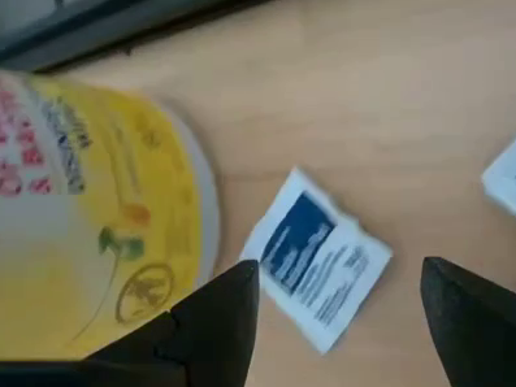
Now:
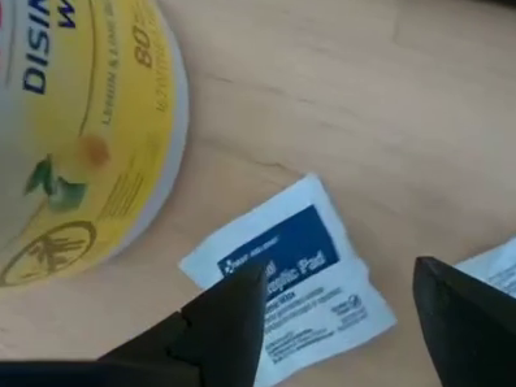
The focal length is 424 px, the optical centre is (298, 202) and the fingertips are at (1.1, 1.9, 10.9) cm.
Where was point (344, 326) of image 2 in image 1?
[358, 274]
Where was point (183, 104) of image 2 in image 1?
[200, 159]
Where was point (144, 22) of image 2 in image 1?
[148, 120]
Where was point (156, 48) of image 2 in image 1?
[161, 133]
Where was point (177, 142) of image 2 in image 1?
[206, 187]
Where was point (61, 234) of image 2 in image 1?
[144, 275]
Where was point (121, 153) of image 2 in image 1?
[160, 209]
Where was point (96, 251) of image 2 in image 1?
[181, 283]
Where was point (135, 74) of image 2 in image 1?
[149, 155]
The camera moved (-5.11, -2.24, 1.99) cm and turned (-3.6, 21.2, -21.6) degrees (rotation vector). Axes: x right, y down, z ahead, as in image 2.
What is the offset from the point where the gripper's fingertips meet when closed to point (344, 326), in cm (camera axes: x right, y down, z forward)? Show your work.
Match in image 1: (358, 274)
Lens distortion: small
Corrected for the turn = (358, 274) rotated by (3.6, -21.2, 21.6) degrees = (176, 236)
Parallax in x = 176 - 344 = -168 px
Pixels from centre = 176 - 298 = -122 px
Depth = (focal length · move right - pixels from centre · move ahead) / parallax = (424 · (-5.11) - (-122) · 1.99) / (-168) = (-2166.64 - (-242.78)) / (-168) = -1923.86 / (-168) = 11.5 cm
Right of the camera = (x - centre x) · depth / focal length = (344 - 298) · 11.5 / 424 = 1.2 cm
Down from the camera = (y - centre y) · depth / focal length = (326 - 202) · 11.5 / 424 = 3.4 cm
From the fingertips = (right, down, depth) - fingertips = (1.2, 3.4, 11.5) - (1.1, 1.9, 10.9) = (0.1, 1.5, 0.6) cm
Between the fingers? maybe
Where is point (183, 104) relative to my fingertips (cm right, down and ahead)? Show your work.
Match in image 1: (200, 159)
Lens distortion: small
Corrected for the turn = (200, 159) rotated by (3.6, -21.2, 21.6) degrees = (46, 51)
Parallax in x = 46 - 183 = -137 px
Pixels from centre = 46 - 298 = -252 px
Depth = (focal length · move right - pixels from centre · move ahead) / parallax = (424 · (-5.11) - (-252) · 1.99) / (-137) = (-2166.64 - (-501.48)) / (-137) = -1665.16 / (-137) = 12.2 cm
Right of the camera = (x - centre x) · depth / focal length = (183 - 298) · 12.2 / 424 = -3.3 cm
Down from the camera = (y - centre y) · depth / focal length = (104 - 202) · 12.2 / 424 = -2.8 cm
From the fingertips = (right, down, depth) - fingertips = (-3.3, -2.8, 12.2) - (1.1, 1.9, 10.9) = (-4.4, -4.7, 1.3) cm
Between the fingers? no
